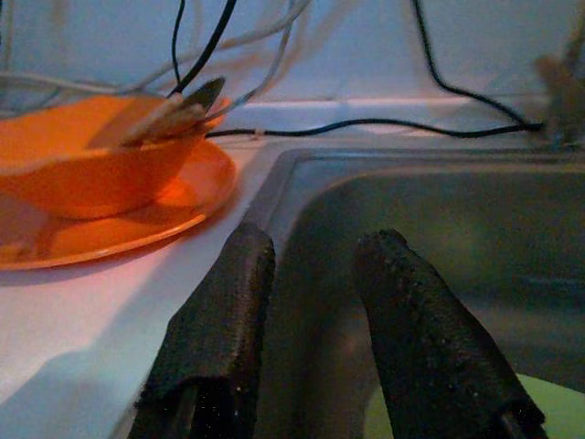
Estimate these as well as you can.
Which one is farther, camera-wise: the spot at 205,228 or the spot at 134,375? spot at 205,228
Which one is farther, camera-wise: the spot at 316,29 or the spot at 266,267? spot at 316,29
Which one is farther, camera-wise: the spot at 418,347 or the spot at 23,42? spot at 23,42
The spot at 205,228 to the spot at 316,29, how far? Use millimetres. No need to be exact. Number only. 245
